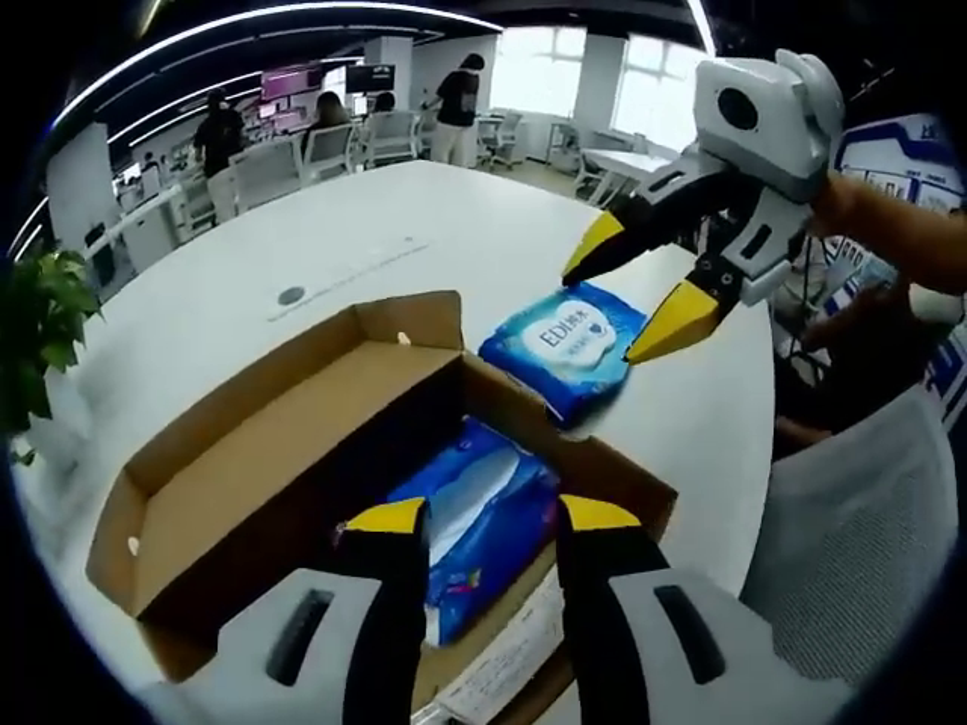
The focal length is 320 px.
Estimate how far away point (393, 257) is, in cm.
43.9
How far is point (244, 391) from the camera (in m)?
0.21
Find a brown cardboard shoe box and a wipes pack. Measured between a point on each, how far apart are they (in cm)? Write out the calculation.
Brown cardboard shoe box: pixel (384, 416), depth ≈ 16.1 cm
Wipes pack: pixel (562, 346), depth ≈ 28.6 cm
Gap across the image ≈ 12.7 cm
Depth gap = 28.6 - 16.1 = 12.5 cm
Distance = √(gap across the image² + depth gap²) = √(12.7² + 12.5²) = 17.8 cm
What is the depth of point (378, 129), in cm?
225.3
